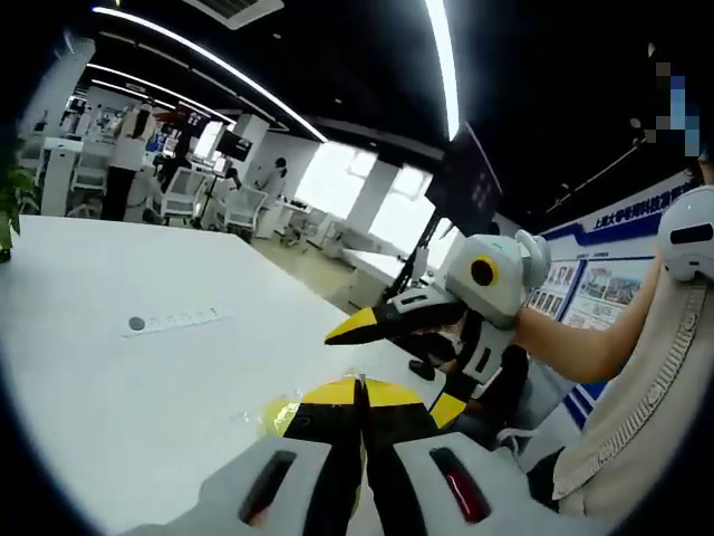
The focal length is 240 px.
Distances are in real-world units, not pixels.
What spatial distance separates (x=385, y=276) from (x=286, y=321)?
1.657 metres

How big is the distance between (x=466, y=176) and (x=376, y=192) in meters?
4.505

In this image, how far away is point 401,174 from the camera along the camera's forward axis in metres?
5.008

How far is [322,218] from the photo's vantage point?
520.1cm

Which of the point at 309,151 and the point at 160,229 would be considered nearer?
the point at 160,229

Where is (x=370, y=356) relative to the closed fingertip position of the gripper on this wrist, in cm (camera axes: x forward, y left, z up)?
(55.3, -3.2, -21.4)

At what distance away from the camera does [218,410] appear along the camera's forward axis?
0.271m

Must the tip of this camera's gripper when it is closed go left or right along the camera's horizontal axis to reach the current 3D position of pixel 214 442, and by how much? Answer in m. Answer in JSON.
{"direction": "left", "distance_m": 0.203}

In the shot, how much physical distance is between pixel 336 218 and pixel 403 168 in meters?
1.921

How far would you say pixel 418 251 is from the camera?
0.985m

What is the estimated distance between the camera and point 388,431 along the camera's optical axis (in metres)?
0.061

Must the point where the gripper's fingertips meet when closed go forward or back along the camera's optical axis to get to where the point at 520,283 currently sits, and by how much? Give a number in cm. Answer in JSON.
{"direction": "forward", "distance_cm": 2.8}

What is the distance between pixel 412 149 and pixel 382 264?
281.9 centimetres

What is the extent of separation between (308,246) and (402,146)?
2903 mm

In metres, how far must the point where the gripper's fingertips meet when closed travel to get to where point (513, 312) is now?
0.132

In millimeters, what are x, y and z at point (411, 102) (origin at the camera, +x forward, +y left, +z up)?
(2848, -749, 2492)

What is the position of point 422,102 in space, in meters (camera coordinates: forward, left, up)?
(2.730, -0.888, 2.414)

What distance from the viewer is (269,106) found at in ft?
14.569

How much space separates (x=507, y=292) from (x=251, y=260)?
96.0 centimetres

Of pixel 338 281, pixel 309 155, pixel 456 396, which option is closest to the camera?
pixel 456 396

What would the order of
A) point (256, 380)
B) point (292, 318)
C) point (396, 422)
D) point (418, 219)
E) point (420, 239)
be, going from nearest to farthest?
point (396, 422) → point (256, 380) → point (292, 318) → point (420, 239) → point (418, 219)

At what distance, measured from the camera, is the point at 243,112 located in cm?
502.4

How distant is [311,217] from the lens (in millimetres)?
5197

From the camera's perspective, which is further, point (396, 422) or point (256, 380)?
point (256, 380)

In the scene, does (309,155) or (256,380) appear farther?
(309,155)

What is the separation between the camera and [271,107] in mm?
4503

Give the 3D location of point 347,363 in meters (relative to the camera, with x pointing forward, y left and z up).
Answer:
(0.589, 0.036, -0.249)
